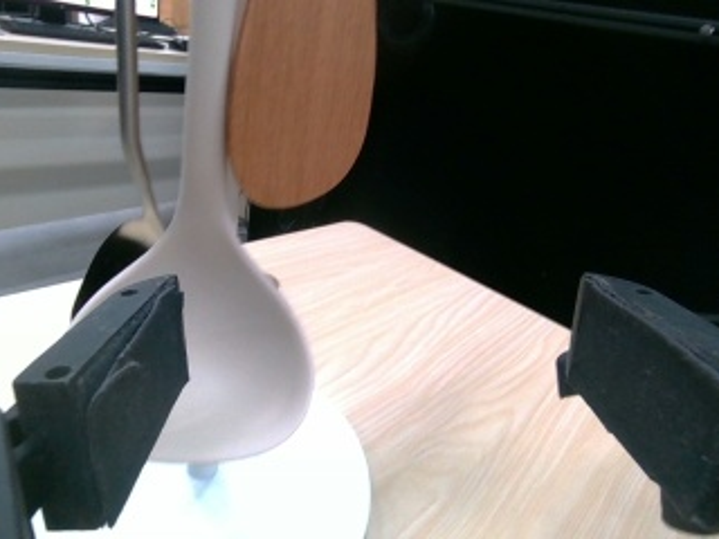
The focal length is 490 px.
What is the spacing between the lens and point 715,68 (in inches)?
37.68

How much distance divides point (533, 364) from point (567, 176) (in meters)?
0.818

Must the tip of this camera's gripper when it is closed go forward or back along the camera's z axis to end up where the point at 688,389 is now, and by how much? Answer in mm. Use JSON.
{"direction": "back", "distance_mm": 42}

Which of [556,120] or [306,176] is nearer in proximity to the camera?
[306,176]

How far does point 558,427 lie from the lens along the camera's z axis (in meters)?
0.413

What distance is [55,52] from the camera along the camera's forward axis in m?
1.183

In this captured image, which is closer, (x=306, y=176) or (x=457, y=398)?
(x=306, y=176)

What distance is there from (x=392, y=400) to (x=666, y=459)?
333 mm

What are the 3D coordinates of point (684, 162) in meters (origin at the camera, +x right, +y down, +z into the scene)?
(0.659, -0.217, 1.025)

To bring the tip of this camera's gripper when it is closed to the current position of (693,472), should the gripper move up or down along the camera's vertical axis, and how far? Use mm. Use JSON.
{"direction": "down", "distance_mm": 21}

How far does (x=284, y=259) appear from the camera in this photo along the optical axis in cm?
58.4

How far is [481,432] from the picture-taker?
38.8cm

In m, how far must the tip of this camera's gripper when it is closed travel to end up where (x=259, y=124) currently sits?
0.081

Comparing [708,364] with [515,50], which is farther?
[515,50]

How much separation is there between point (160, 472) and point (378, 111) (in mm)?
1340

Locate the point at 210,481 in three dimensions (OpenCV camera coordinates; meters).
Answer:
(-0.089, 0.126, 0.284)

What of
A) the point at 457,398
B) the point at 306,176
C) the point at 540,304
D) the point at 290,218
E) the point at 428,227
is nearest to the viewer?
the point at 306,176

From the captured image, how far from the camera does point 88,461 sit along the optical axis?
0.063 metres

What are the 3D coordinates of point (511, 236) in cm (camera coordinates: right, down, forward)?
(39.5, -8.5, 129.9)

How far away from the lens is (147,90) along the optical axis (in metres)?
1.039

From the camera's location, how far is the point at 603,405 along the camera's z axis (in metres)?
0.091

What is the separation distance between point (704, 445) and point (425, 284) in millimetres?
532

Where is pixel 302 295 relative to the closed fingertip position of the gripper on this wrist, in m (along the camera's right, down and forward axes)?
(-0.065, 0.020, 0.405)

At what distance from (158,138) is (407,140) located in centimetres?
81.6

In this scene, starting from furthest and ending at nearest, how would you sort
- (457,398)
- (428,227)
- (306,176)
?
(428,227) > (457,398) > (306,176)

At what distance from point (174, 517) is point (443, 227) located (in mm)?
1239

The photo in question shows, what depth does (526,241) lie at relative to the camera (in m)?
1.277
